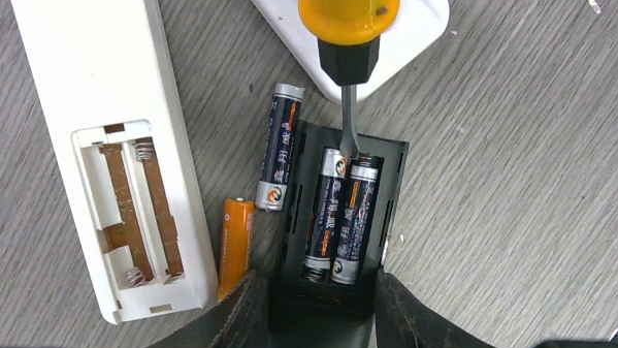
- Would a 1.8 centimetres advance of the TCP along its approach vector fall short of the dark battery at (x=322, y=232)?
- No
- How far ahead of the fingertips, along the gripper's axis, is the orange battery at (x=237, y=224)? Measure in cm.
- 1.1 centimetres
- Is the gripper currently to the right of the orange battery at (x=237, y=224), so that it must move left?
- Yes
